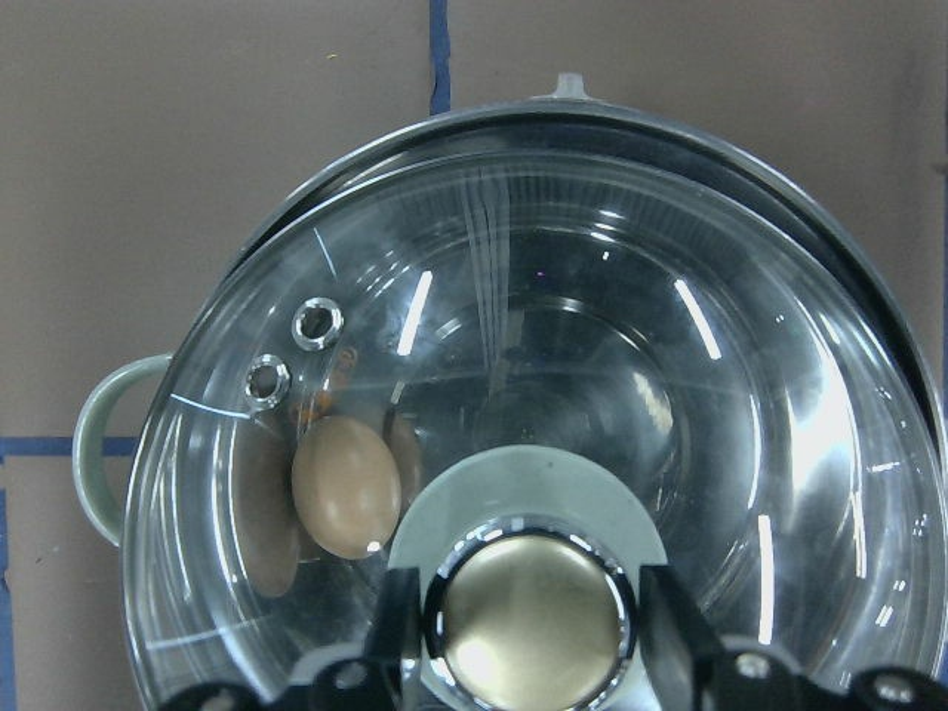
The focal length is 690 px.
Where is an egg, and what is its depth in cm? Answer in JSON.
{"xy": [347, 488], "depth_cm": 24.9}
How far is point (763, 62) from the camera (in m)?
0.323
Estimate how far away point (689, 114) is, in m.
0.327
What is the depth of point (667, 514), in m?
0.255
